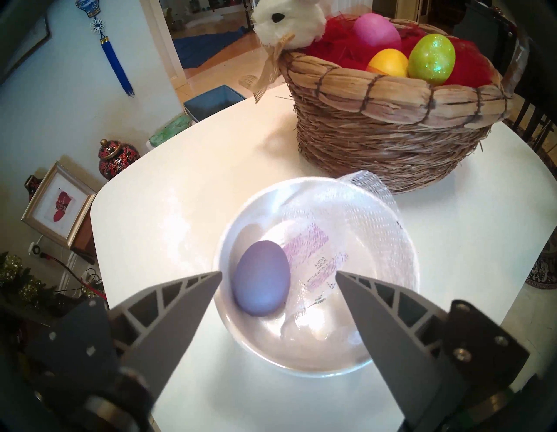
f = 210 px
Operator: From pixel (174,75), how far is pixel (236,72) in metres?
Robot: 0.70
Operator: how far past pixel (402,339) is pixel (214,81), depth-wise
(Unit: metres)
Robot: 2.15
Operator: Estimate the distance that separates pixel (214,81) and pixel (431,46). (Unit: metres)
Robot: 2.64
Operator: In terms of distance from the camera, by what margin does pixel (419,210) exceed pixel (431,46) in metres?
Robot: 0.09
